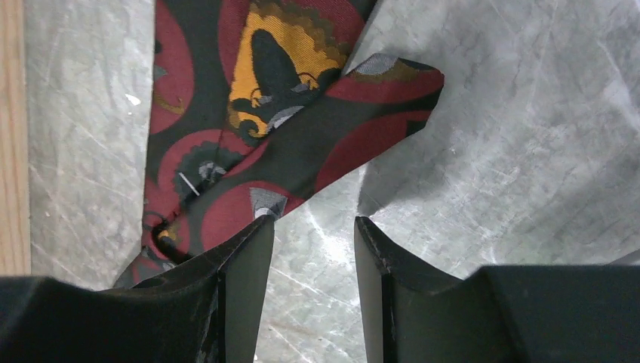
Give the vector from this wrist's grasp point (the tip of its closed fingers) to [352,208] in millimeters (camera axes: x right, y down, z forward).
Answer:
(18, -5, 6)

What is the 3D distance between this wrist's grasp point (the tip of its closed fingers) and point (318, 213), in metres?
0.013

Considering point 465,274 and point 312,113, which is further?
point 465,274

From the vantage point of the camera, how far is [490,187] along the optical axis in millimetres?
132

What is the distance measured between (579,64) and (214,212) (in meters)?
0.159

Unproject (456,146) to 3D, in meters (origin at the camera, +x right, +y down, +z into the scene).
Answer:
(0.050, -0.013, 0.126)

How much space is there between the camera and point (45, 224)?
0.739ft

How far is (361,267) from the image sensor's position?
11.5 centimetres

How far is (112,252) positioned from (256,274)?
16.8cm

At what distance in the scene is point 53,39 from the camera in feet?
0.457

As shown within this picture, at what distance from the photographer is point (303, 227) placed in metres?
0.169

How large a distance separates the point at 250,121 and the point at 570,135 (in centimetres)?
12.0

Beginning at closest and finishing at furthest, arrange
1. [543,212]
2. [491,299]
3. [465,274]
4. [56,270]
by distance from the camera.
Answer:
[491,299], [543,212], [465,274], [56,270]

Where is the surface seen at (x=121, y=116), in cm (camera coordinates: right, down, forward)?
(-9.8, -3.0, 15.5)

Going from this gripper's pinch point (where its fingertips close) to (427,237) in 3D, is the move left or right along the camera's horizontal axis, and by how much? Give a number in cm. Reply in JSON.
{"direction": "right", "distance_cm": 5.4}

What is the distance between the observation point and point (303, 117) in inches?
5.08

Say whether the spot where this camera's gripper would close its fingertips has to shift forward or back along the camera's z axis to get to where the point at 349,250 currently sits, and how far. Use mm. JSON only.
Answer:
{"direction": "forward", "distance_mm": 22}

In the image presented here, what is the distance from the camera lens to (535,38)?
0.328ft

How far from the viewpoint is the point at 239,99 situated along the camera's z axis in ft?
0.430

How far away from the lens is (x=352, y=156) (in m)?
0.134

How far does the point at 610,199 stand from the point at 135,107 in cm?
20.3

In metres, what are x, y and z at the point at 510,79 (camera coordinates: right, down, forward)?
(0.062, -0.033, 0.108)

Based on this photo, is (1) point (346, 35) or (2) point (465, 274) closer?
(1) point (346, 35)

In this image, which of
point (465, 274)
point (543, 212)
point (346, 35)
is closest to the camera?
point (346, 35)

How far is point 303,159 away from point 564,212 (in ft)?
0.355

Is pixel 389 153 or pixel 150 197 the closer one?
pixel 389 153

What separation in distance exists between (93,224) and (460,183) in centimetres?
22.3
